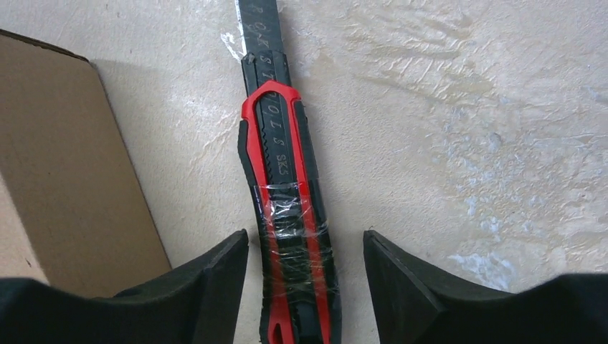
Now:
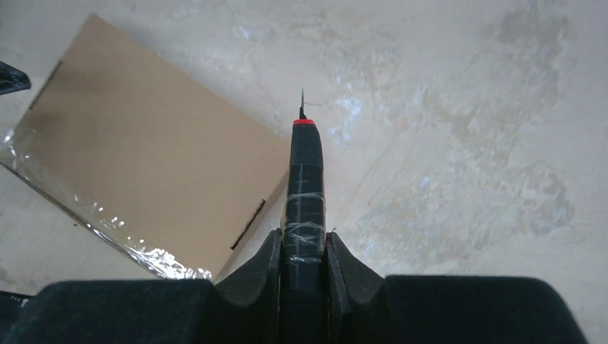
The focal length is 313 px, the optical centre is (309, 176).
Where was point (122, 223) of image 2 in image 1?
out of view
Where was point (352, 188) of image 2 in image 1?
out of view
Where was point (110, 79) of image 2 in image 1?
out of view
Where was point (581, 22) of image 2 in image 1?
out of view
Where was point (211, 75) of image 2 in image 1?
[165, 150]
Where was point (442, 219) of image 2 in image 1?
out of view
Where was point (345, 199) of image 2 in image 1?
out of view
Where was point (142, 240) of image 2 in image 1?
out of view
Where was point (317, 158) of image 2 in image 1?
moved
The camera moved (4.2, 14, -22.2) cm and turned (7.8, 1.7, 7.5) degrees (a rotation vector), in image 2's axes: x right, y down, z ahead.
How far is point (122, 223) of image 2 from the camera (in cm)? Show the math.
In image 1: out of view, so can't triangulate
Depth ≈ 31.1 cm
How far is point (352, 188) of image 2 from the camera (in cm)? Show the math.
In image 1: out of view, so can't triangulate
Depth ≈ 37.0 cm
